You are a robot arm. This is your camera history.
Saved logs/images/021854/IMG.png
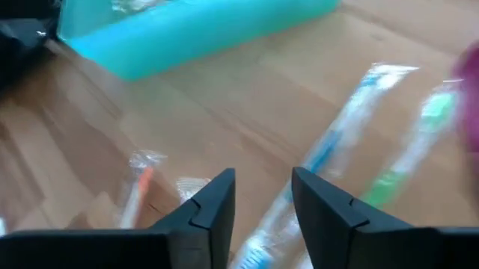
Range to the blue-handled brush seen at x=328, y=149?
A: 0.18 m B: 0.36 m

A

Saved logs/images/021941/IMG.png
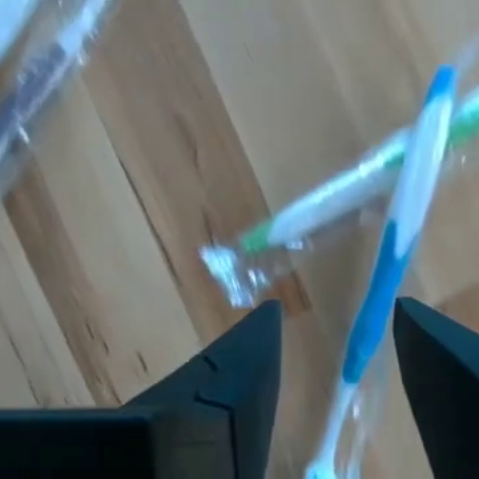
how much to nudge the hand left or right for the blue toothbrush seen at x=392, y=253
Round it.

Right 0.02 m

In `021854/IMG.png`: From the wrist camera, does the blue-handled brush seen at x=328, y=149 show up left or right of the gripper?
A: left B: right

B

